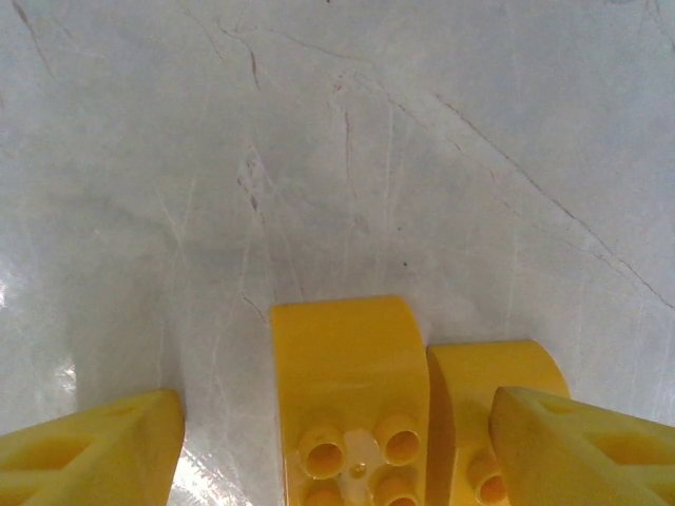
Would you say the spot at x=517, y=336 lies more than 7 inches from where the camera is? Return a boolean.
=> False
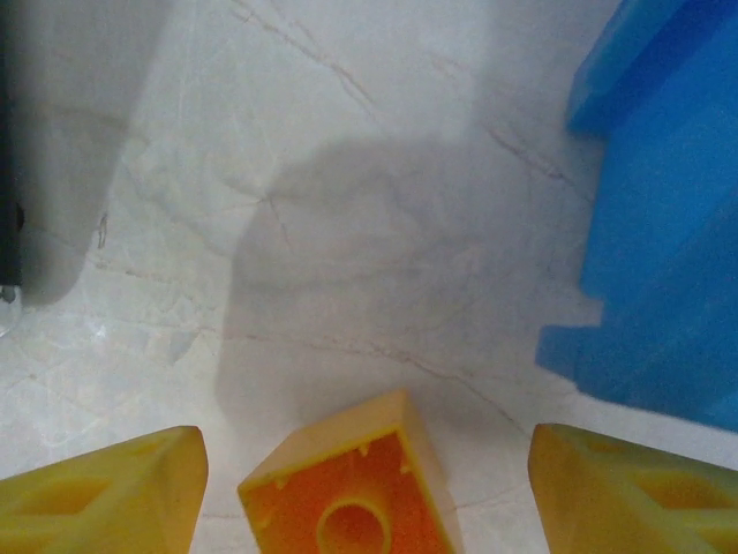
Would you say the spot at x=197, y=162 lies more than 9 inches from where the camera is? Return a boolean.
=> False
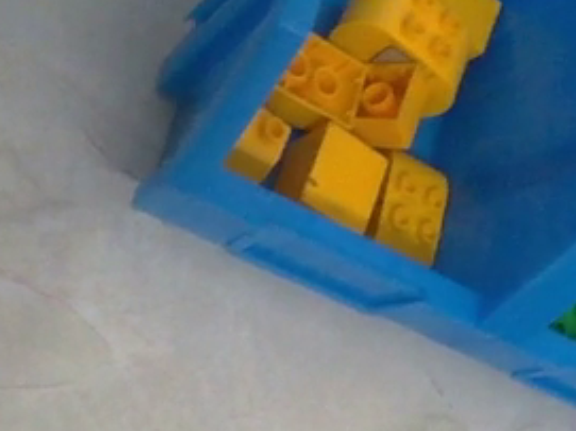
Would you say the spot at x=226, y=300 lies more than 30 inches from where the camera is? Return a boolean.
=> False
